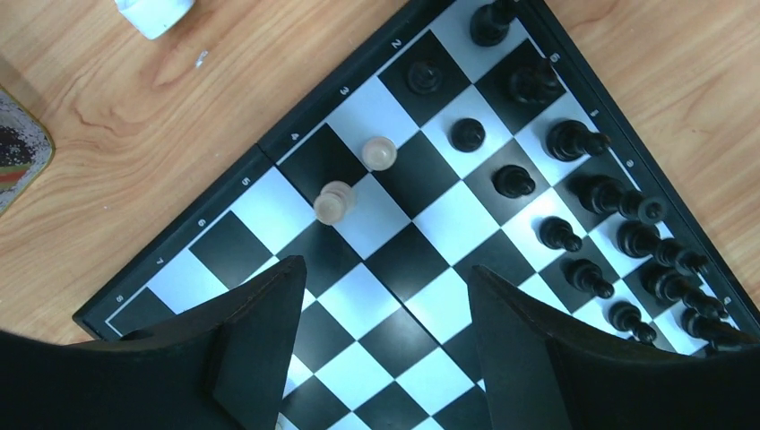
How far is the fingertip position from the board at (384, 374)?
92 mm
